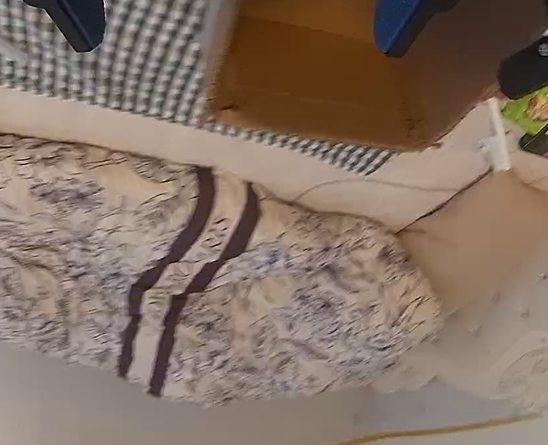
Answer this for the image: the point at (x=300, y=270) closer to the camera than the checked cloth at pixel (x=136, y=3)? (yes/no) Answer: No
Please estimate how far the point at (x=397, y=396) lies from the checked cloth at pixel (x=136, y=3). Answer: 1.692 metres
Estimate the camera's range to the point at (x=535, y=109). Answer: 0.508 metres
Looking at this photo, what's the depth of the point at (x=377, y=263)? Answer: 0.875 metres
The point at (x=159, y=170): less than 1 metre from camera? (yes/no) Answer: Yes
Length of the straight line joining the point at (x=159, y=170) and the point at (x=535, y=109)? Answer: 0.593 metres
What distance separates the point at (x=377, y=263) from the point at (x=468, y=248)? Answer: 0.220 metres
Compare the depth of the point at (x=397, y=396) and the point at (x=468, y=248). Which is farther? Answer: The point at (x=397, y=396)
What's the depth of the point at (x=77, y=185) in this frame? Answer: 0.548 metres
